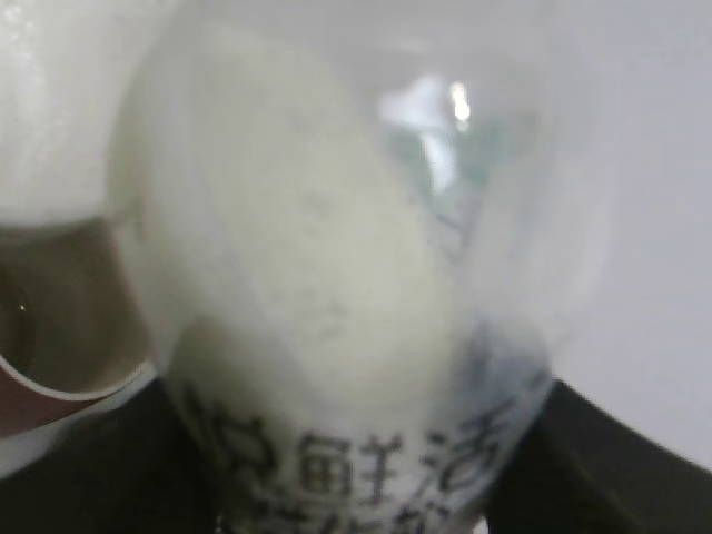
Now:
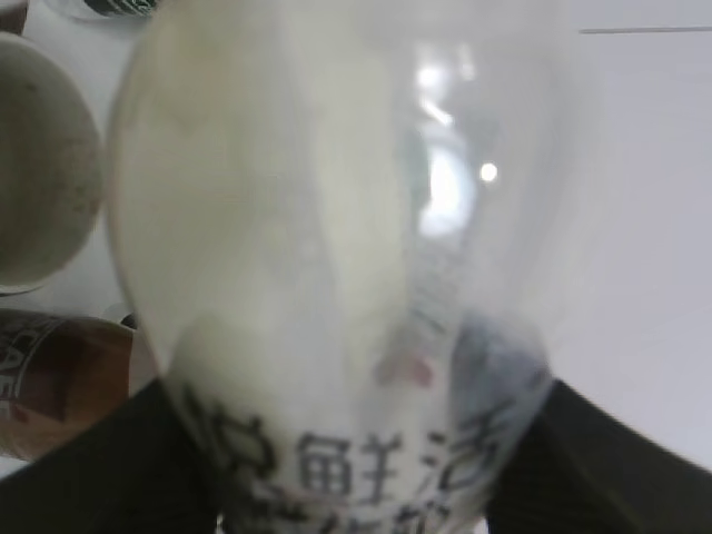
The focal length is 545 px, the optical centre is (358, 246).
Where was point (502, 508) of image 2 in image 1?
on the gripper
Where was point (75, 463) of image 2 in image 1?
on the gripper
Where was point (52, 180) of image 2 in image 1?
[119, 286]
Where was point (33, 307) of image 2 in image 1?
hidden
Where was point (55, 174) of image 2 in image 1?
[119, 279]
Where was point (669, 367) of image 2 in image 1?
out of view
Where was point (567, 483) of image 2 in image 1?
on the gripper
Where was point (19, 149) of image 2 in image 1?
[85, 269]
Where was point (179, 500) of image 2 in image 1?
on the gripper
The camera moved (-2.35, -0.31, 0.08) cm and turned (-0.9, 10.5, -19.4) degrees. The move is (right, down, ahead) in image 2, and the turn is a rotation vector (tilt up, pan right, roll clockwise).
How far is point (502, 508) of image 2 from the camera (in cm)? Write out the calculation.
Match in image 1: it moves with the camera, so can't triangulate
Estimated depth ≈ 9.3 cm
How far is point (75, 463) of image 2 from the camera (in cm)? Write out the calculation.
Match in image 1: it moves with the camera, so can't triangulate
Estimated depth ≈ 6.8 cm
